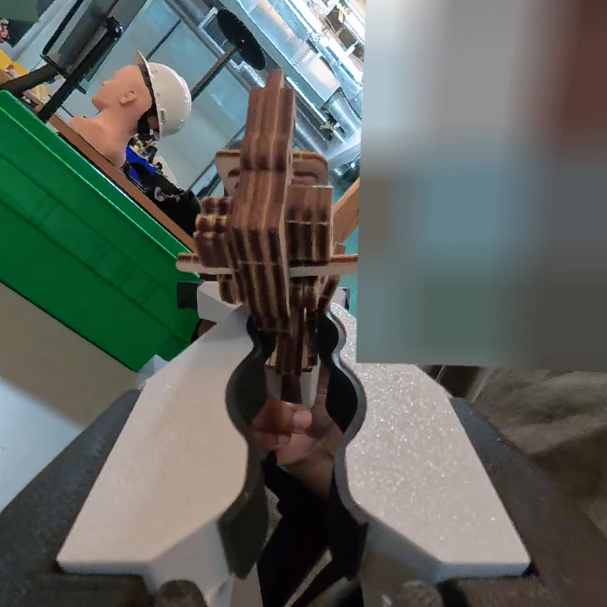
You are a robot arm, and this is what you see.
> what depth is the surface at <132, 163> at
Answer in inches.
Its depth is about 68.6 in.
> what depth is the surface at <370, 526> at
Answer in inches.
Its depth is about 2.6 in.
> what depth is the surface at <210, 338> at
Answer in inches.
Its depth is about 4.4 in.
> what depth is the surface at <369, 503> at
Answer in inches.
Its depth is about 2.7 in.
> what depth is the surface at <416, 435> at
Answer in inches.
Its depth is about 3.3 in.
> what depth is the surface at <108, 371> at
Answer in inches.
Its depth is about 14.4 in.
